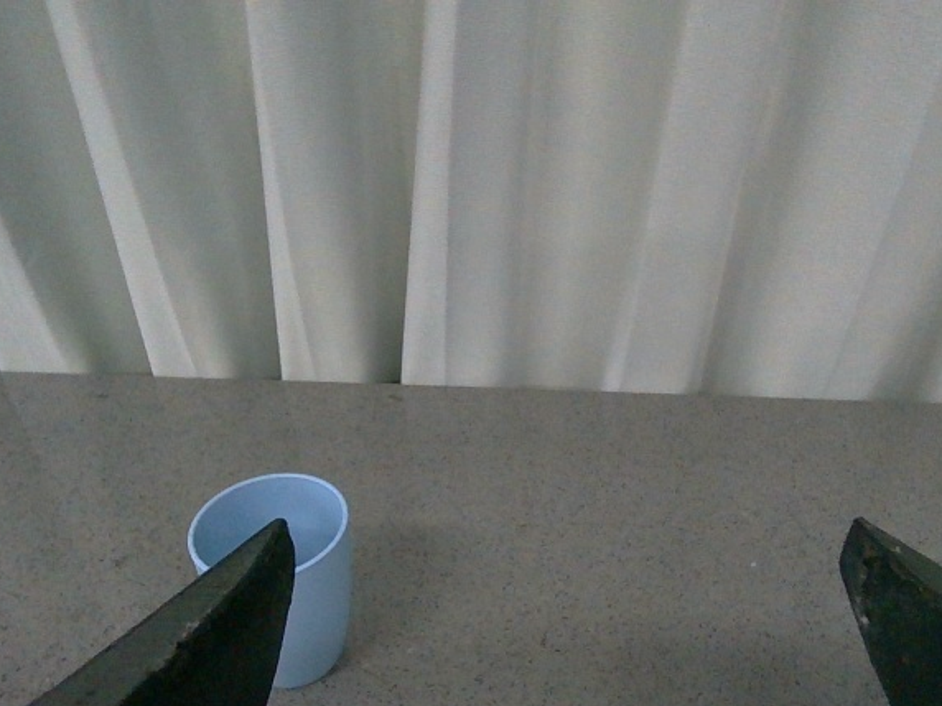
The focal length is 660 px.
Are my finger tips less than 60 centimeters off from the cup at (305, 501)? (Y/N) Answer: Y
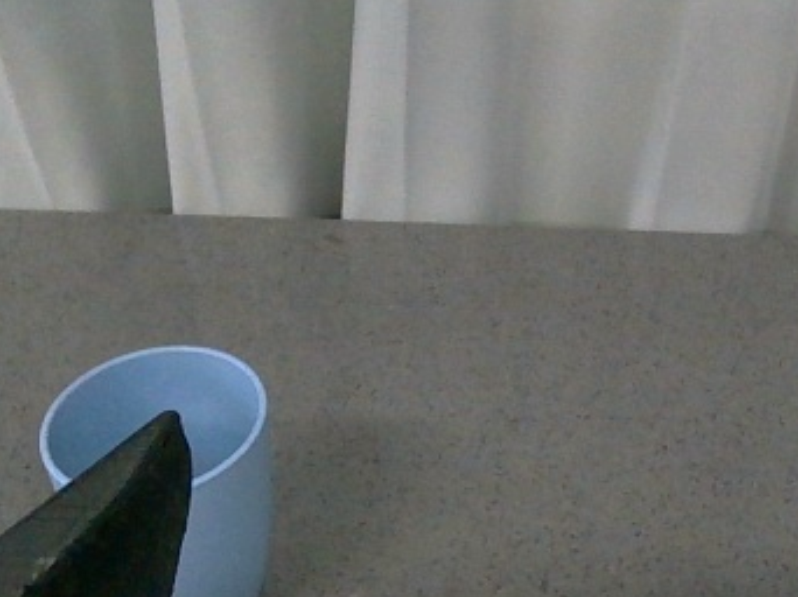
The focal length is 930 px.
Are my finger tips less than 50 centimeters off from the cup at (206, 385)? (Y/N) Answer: Y
